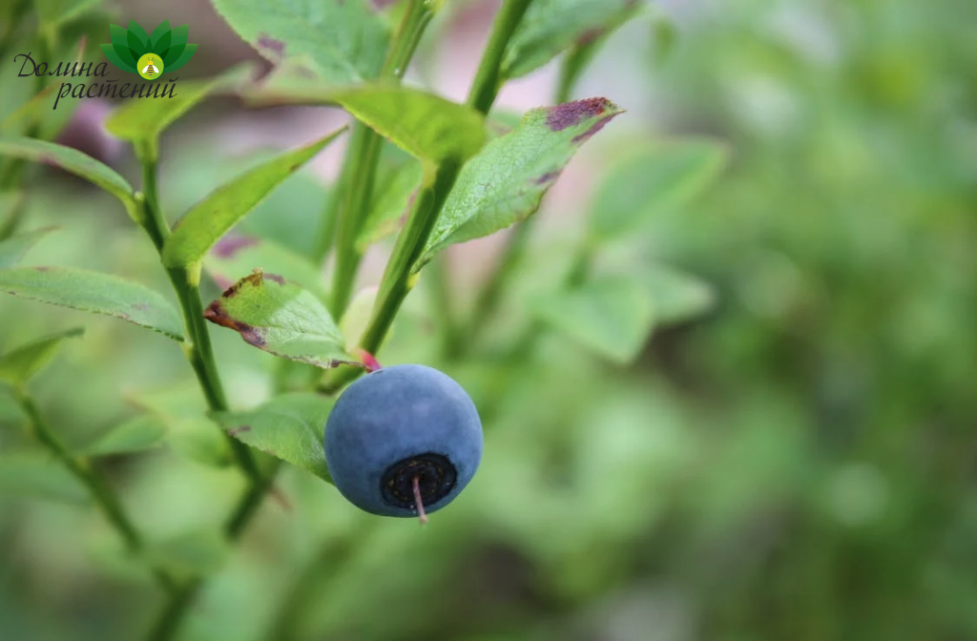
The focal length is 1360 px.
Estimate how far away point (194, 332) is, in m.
0.07
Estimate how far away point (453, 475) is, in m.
0.07
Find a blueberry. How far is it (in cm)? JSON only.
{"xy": [404, 441], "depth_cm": 6.9}
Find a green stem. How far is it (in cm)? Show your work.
Location: (189, 307)
Edge pixels: (135, 146), (253, 483)
Apparent size = sqrt((253 - 135)**2 + (483 - 146)**2) = 357 px
True size ~ 1.9 cm
Depth = focal length * true size / apparent size = 1360 * 1.9 / 357 = 7.2 cm
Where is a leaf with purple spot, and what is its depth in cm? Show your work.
Location: (516, 172)
Edge pixels: (414, 268), (602, 97)
Apparent size = sqrt((602 - 414)**2 + (268 - 97)**2) = 254 px
True size ~ 1.3 cm
Depth = focal length * true size / apparent size = 1360 * 1.3 / 254 = 7.0 cm
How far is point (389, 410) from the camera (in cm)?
6.8
